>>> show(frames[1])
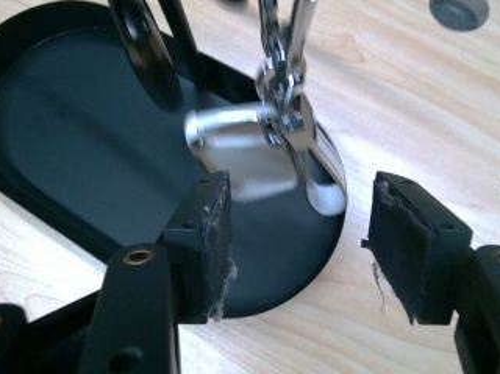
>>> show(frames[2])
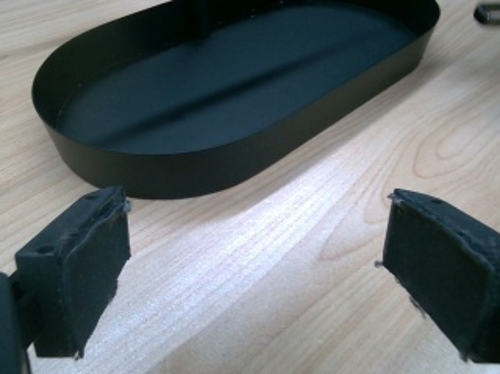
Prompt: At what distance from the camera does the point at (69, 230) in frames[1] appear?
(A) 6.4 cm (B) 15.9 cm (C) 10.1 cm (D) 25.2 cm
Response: (D)

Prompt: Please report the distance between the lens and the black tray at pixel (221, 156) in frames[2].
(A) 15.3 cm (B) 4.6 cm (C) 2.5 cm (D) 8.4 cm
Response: (A)

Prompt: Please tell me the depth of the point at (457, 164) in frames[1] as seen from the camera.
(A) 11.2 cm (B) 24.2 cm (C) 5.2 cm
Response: (B)

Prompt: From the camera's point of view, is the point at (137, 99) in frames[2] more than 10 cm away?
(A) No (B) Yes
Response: (B)

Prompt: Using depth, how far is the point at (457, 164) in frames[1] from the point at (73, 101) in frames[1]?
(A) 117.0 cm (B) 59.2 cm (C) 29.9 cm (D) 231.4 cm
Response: (C)

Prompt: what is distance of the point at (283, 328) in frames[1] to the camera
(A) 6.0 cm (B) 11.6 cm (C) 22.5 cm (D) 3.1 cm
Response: (C)

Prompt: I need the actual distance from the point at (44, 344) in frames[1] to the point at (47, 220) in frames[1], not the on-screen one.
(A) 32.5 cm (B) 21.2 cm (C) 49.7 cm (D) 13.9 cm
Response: (B)

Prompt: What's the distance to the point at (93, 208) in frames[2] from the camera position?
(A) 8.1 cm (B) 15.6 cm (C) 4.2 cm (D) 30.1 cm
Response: (A)

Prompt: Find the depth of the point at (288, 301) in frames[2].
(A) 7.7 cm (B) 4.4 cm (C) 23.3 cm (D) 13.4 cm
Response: (D)

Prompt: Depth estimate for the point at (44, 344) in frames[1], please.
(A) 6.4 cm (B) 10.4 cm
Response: (A)

